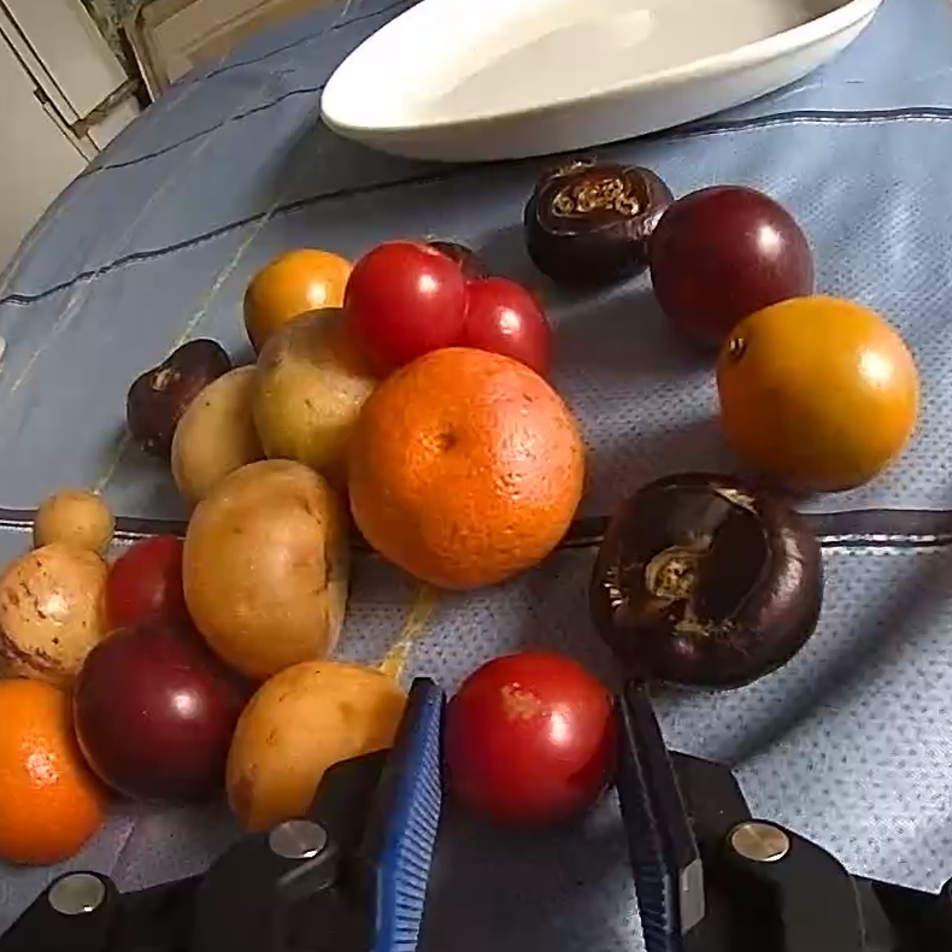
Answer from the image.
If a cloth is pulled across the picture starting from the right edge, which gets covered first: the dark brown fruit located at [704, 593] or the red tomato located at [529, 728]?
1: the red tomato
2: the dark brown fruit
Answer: 2
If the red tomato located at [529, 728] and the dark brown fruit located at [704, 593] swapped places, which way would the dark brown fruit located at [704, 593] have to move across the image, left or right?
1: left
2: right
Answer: 1
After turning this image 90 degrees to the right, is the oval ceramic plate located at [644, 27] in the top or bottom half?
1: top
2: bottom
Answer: 2
